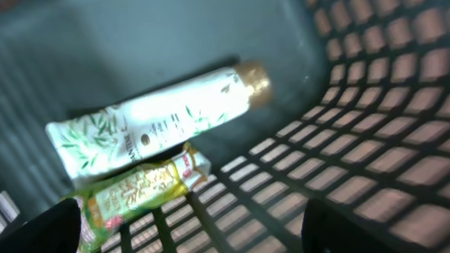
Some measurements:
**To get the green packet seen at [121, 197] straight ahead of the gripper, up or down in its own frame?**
down

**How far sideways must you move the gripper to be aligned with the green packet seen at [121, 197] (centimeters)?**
5.5 left

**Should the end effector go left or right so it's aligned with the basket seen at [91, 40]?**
left

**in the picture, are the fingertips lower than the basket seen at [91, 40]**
yes

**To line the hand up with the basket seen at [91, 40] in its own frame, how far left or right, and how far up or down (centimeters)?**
9.5 left / 2.1 up

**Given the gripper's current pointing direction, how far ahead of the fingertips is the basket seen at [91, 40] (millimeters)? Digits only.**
204

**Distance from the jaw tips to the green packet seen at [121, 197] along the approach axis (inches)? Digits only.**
4.1

